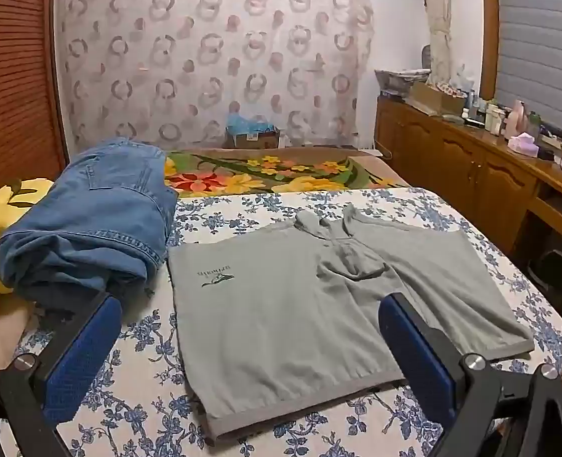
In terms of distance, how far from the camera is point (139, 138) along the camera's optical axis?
1968 millimetres

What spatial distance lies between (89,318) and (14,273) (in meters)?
0.240

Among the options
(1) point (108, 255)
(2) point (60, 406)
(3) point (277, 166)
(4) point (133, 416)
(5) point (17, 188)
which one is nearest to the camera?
(2) point (60, 406)

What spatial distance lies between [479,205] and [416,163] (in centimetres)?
61.7

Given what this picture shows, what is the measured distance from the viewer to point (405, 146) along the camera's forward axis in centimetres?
199.3

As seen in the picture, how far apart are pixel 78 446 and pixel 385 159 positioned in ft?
7.912

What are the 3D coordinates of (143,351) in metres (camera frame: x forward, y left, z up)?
(0.249, 0.123, -0.115)

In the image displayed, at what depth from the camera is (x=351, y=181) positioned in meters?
1.319

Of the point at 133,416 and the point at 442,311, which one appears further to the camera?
the point at 442,311

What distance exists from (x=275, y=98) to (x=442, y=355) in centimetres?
219.7

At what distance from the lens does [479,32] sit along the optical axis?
4.807ft

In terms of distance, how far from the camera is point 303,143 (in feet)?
7.395

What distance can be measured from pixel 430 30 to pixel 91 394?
8.584 feet

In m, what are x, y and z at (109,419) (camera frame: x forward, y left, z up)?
(0.183, 0.130, -0.155)

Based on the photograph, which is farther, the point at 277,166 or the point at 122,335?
the point at 277,166

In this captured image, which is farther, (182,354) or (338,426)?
(182,354)

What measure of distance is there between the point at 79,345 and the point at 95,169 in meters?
0.337

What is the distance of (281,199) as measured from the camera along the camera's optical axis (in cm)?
51.9

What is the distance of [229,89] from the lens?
76.86 inches

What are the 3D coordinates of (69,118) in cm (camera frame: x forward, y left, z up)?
(175.1, 151.2, 78.8)

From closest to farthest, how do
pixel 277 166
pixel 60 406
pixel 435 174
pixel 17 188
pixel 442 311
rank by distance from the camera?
pixel 60 406, pixel 442 311, pixel 17 188, pixel 277 166, pixel 435 174

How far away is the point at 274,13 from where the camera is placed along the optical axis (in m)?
1.736

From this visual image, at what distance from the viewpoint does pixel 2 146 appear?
2.039ft
